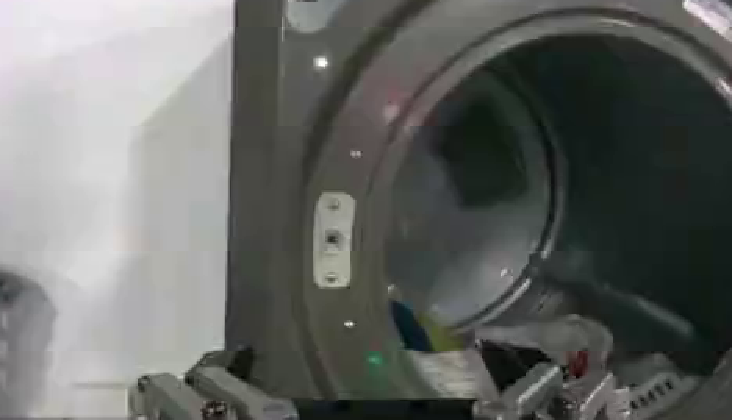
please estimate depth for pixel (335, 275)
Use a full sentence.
Pixel (335, 275) has a depth from the camera of 178 mm.
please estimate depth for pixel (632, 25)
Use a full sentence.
Pixel (632, 25) has a depth from the camera of 195 mm.
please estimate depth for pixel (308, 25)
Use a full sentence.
Pixel (308, 25) has a depth from the camera of 152 mm.
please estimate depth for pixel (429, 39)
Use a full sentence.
Pixel (429, 39) has a depth from the camera of 167 mm.
